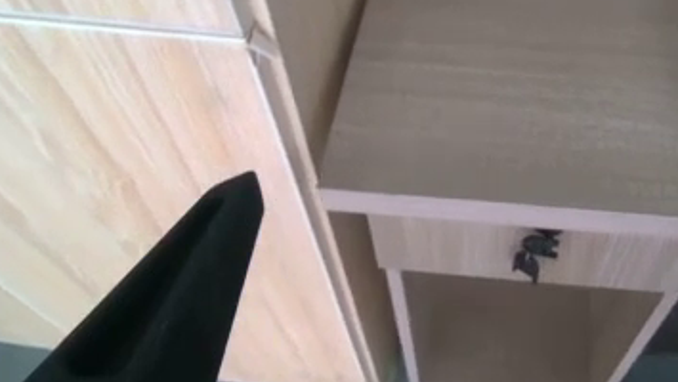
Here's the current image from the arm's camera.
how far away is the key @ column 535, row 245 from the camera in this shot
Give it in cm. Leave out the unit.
48.8

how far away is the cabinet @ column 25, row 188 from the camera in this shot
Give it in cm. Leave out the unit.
65.2

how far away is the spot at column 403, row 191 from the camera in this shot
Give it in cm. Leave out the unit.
46.7

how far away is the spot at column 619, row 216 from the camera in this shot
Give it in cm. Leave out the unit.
43.5

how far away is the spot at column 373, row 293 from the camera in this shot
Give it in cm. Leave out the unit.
83.5

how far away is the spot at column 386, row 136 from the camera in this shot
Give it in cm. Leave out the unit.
50.1

